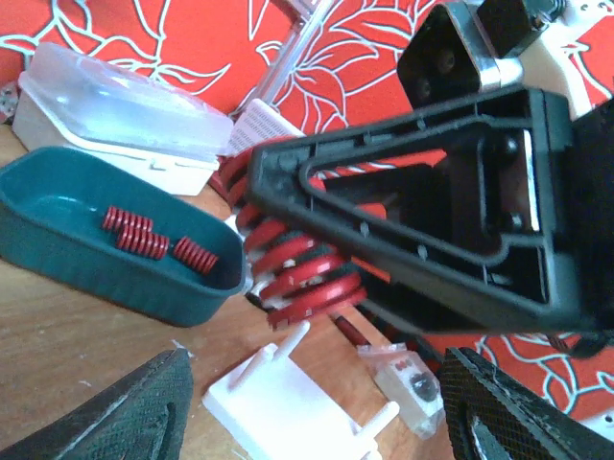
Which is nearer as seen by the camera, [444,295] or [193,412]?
[444,295]

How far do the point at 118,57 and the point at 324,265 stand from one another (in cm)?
65.9

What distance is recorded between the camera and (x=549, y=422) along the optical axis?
0.185ft

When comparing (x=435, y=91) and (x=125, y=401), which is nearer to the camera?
(x=125, y=401)

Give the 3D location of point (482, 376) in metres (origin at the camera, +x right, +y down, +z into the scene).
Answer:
(0.033, 0.028, 0.073)

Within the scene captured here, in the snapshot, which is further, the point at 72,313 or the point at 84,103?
the point at 84,103

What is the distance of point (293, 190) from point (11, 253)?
0.34 m

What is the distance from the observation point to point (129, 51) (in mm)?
600

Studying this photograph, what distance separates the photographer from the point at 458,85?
0.14 m

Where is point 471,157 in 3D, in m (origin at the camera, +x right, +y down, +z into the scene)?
(0.042, -0.021, 0.099)

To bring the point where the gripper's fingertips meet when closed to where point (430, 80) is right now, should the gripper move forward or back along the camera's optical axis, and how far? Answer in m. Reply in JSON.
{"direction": "forward", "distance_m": 0.058}

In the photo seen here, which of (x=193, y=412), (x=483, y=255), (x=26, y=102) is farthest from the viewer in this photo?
(x=26, y=102)

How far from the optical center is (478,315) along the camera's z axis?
0.291 ft

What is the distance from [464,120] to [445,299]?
1.80 inches

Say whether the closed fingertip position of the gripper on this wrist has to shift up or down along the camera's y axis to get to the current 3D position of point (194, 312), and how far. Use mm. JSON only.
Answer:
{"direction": "down", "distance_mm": 46}

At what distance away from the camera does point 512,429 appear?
6.1 centimetres

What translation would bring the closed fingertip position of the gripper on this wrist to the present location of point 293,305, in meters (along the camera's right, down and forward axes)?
(-0.006, -0.015, 0.001)

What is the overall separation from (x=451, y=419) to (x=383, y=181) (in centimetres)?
8.3

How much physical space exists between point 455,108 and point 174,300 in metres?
0.33

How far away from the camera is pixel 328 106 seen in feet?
2.64

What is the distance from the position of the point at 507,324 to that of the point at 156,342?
344 mm

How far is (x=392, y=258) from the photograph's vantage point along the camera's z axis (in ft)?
0.29

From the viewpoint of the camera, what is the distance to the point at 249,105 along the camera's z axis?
0.79 meters

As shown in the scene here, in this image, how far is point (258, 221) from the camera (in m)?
0.10

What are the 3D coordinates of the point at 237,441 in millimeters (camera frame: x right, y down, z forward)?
(-66, 178, 320)

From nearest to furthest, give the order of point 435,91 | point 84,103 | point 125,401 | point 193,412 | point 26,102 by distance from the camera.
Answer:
point 125,401, point 435,91, point 193,412, point 84,103, point 26,102

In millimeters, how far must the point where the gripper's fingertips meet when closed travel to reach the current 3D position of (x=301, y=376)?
343
